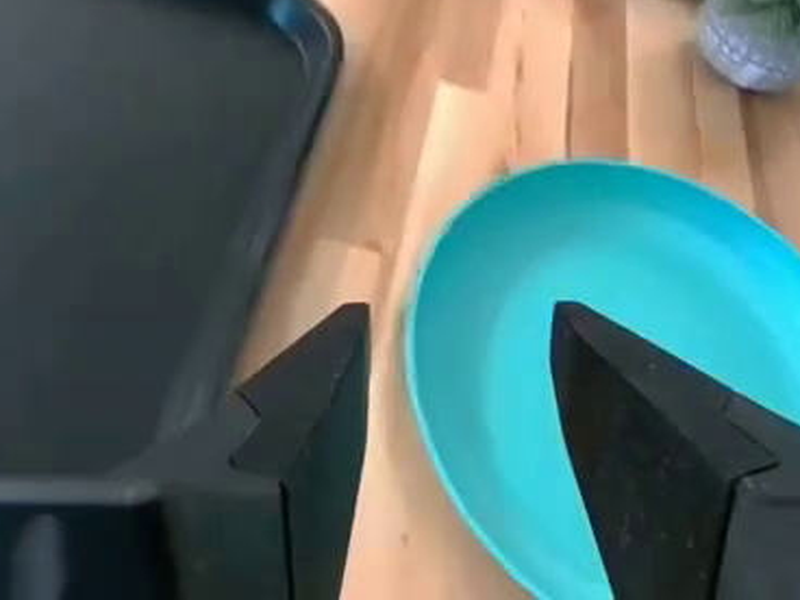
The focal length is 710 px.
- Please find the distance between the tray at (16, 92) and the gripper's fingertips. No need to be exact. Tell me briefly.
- 37 cm from the fingertips.
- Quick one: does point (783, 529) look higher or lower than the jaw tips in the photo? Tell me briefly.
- In the photo, point (783, 529) appears lower than the jaw tips.
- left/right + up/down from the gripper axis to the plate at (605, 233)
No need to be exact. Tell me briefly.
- Move 11 cm to the right and 9 cm down.
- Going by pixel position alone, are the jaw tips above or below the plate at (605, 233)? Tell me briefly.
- In the photo, the jaw tips are below the plate at (605, 233).
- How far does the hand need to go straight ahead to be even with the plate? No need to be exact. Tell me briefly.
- About 29 cm.
